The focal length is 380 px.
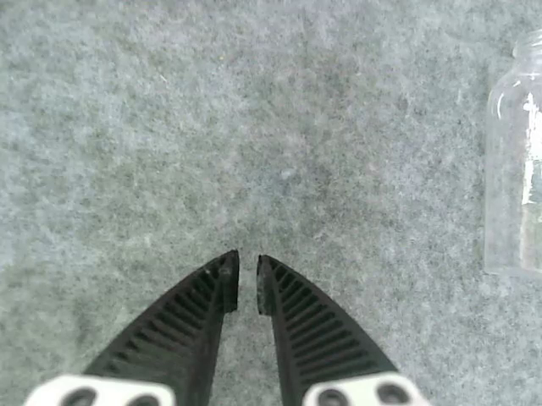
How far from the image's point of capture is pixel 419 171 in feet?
0.571

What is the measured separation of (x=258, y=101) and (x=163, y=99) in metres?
0.037

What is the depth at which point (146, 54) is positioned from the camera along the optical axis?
142 millimetres

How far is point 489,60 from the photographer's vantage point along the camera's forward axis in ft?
0.647

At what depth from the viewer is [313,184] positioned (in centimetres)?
15.7

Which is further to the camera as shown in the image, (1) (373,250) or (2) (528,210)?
(2) (528,210)

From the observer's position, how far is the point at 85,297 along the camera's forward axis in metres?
0.125

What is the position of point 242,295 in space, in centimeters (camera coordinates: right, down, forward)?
(-1.4, 3.4, 14.2)

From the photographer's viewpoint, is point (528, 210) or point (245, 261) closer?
point (245, 261)

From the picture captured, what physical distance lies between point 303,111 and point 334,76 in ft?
0.074

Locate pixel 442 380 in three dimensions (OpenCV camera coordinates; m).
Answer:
(0.070, 0.076, 0.165)

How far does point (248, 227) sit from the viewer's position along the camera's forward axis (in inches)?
5.74

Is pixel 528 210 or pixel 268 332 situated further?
pixel 528 210

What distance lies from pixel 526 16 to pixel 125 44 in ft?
0.700

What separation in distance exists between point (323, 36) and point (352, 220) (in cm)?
8.1

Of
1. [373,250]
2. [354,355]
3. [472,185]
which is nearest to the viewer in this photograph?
[354,355]

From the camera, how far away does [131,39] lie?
0.141 m

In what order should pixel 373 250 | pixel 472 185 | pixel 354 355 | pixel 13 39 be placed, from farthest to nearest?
pixel 472 185
pixel 373 250
pixel 13 39
pixel 354 355

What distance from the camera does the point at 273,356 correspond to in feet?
0.469

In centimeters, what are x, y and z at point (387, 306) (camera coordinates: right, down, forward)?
(4.5, 4.3, 16.1)

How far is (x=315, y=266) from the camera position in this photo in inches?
6.01

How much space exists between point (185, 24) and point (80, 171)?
69mm

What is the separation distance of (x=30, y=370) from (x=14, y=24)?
0.114m
